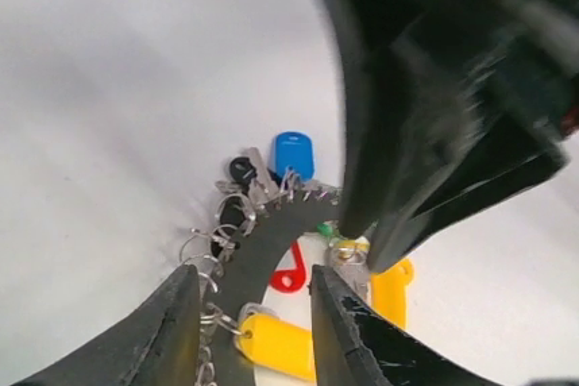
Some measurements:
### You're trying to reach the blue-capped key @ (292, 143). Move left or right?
It's right for the blue-capped key @ (292, 143).

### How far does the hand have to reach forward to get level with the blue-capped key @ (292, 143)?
Looks like 6.6 inches.

